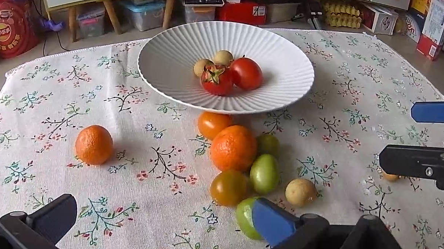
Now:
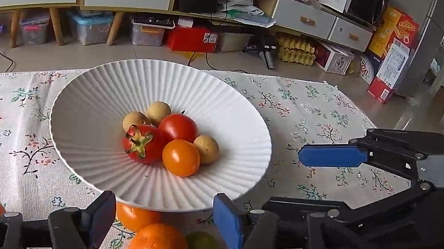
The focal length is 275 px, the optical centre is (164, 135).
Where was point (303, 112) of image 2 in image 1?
[345, 56]
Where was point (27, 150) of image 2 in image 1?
[120, 95]
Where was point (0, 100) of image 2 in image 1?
[86, 67]
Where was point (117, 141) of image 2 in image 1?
[192, 80]
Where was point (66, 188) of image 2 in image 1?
[156, 117]
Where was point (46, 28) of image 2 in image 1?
[103, 20]
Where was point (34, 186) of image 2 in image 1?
[129, 119]
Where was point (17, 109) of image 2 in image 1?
[104, 70]
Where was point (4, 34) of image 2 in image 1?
[63, 31]
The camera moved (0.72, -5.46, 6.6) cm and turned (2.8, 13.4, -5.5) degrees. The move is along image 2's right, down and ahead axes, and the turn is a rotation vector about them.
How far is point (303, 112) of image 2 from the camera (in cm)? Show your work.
Same point in image 1: (345, 56)
Lens distortion: too large to triangulate
Depth: about 39.8 cm
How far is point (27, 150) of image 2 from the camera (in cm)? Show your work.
Same point in image 1: (120, 95)
Lens distortion: too large to triangulate
Depth: about 24.1 cm
